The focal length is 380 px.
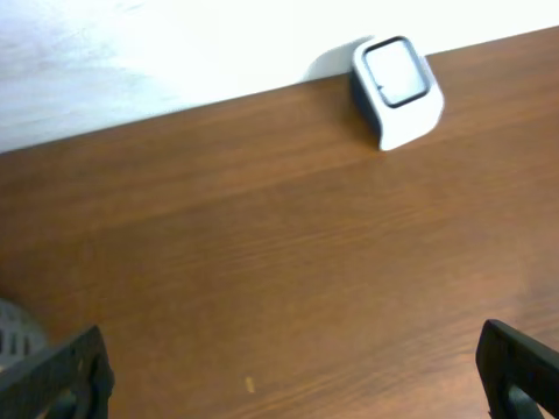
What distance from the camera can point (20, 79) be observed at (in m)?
0.436

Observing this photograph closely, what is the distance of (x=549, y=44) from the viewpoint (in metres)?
0.580

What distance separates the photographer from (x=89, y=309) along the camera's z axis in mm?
448

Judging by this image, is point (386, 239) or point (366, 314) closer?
point (366, 314)

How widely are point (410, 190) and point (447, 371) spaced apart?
0.730 feet

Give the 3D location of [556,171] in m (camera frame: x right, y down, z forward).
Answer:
(0.378, -0.052, 0.497)

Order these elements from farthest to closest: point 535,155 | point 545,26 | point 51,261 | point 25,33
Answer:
1. point 545,26
2. point 535,155
3. point 51,261
4. point 25,33

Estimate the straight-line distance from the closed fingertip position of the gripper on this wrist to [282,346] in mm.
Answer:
352

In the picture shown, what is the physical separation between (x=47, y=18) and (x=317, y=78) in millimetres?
339

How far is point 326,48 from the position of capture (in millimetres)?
513

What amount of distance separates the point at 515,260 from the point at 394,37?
0.317 metres

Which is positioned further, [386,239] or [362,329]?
[386,239]

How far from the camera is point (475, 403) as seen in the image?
1.299ft

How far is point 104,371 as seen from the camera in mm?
99

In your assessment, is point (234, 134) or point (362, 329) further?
point (234, 134)

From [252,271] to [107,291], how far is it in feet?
0.565

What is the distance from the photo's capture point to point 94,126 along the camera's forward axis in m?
0.535

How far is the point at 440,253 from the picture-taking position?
0.460 meters

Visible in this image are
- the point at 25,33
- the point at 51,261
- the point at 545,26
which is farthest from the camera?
the point at 545,26

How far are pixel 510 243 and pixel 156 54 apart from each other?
19.39 inches

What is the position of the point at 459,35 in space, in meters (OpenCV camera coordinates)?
(0.272, -0.263, 0.557)

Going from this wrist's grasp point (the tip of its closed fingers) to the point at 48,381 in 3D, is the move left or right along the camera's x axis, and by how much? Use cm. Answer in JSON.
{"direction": "left", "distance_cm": 5.0}

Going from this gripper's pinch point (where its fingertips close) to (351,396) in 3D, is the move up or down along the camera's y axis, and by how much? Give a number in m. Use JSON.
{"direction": "down", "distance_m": 0.168}

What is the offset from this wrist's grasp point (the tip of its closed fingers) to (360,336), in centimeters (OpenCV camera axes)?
(9.0, 11.1, 33.2)

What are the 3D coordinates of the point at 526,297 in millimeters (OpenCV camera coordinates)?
(296, 105, 436)

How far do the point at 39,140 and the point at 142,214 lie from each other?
0.190 meters

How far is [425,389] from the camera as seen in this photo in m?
0.403
